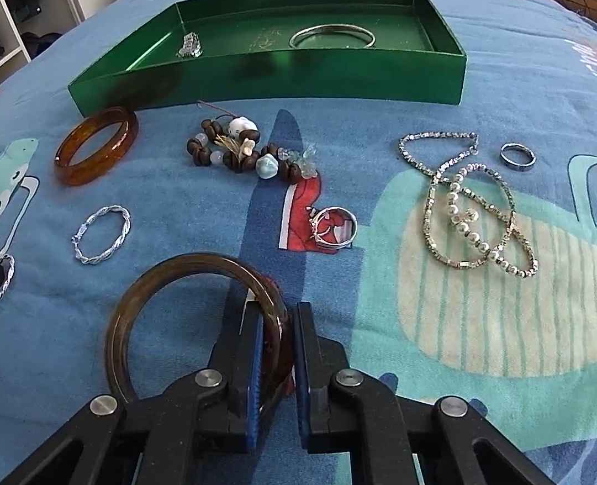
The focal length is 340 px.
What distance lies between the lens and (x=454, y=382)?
0.342ft

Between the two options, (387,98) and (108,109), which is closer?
(387,98)

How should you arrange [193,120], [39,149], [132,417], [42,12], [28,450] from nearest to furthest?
[132,417], [28,450], [193,120], [39,149], [42,12]

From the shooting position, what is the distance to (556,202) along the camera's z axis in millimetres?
134

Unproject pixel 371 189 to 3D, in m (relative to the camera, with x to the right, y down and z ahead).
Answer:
(0.034, -0.024, 0.153)

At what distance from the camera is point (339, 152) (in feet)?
0.555

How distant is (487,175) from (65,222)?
242mm

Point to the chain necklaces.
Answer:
[469, 205]

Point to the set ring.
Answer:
(333, 226)

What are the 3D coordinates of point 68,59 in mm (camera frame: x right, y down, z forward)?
(-379, -299, 408)

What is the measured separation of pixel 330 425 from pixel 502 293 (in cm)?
9.2

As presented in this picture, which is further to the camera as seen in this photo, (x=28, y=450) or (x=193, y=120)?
(x=193, y=120)

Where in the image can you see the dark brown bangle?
(156, 284)

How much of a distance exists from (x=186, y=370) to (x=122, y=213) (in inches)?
3.93

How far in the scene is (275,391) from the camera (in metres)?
0.108

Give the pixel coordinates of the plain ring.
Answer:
(517, 156)

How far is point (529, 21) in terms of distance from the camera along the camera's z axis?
0.985 ft

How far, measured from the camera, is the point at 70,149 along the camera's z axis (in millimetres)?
217

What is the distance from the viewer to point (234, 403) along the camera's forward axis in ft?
0.236

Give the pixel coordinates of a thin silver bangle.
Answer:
(332, 37)

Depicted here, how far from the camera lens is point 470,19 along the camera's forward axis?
11.44 inches

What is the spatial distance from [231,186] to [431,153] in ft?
0.340
